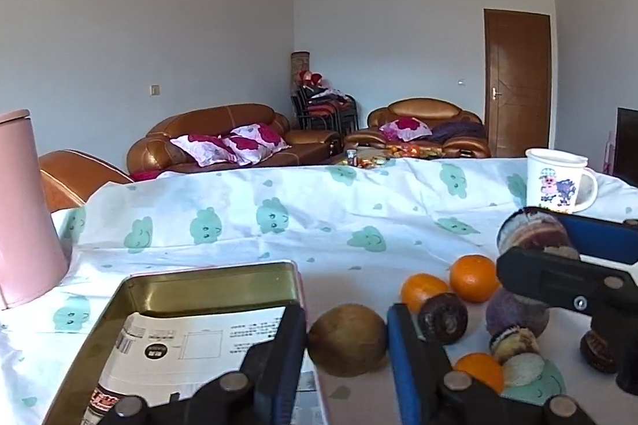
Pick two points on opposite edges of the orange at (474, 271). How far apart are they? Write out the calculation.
Actual size ~ 4.2 cm
Endpoints: (474, 254), (474, 302)
Size in the image = 302 - 254 = 48 px
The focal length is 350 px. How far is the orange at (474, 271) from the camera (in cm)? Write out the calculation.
Distance from the camera = focal length * actual size / size in the image = 350 * 4.2 / 48 = 30.6 cm
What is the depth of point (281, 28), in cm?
418.2
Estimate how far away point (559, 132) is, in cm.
373.6
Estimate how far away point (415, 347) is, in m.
0.092
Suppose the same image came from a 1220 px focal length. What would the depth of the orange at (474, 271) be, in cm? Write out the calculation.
Distance from the camera = focal length * actual size / size in the image = 1220 * 4.2 / 48 = 106.8 cm
